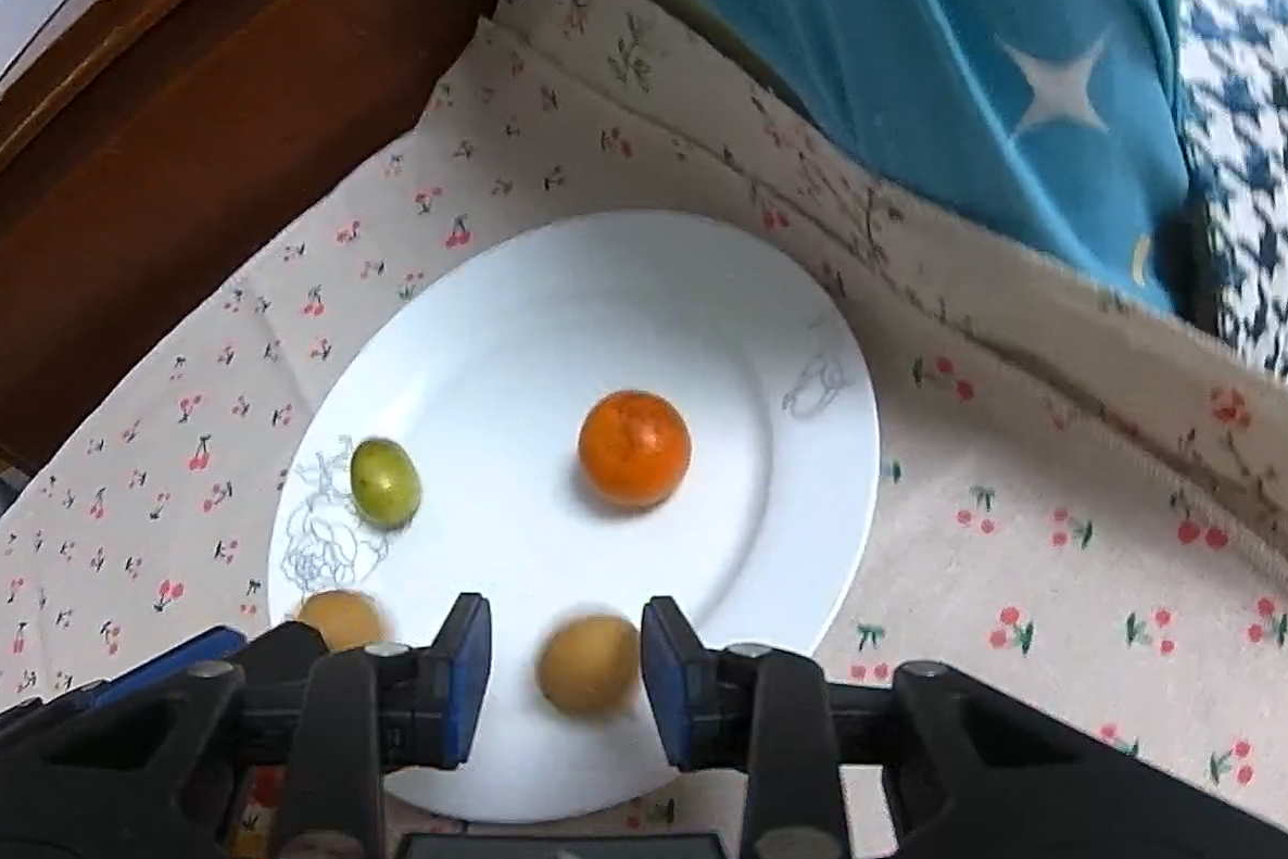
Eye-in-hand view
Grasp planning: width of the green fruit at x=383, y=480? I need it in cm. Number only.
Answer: 2
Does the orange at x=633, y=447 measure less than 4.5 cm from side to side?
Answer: Yes
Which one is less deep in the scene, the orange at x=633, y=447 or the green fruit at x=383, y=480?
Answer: orange
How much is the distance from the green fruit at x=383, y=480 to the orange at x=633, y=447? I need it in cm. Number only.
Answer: 9
